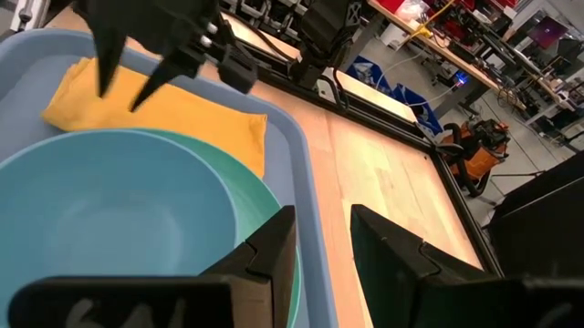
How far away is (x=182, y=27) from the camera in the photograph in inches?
7.42

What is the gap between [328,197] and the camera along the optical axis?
0.429 m

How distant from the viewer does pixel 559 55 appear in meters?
4.060

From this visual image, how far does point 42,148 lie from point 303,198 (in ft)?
0.868

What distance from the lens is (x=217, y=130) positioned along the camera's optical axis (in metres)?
0.388

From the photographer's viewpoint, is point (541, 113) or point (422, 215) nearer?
point (422, 215)

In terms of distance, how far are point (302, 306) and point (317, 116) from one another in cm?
34.3

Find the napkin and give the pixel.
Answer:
(182, 115)

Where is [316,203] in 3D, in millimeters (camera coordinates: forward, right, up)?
(370, 29, -47)

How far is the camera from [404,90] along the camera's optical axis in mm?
2918

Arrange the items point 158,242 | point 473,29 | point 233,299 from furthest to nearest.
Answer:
point 473,29 → point 158,242 → point 233,299

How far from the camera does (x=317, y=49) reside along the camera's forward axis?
487 mm

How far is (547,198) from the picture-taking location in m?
2.218

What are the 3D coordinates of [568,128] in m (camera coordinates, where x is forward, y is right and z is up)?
(4.431, 4.178, 0.573)

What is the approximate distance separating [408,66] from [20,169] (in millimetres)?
4243

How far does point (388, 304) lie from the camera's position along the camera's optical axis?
73 mm

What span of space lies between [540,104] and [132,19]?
5862mm

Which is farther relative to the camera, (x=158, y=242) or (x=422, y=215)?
(x=422, y=215)
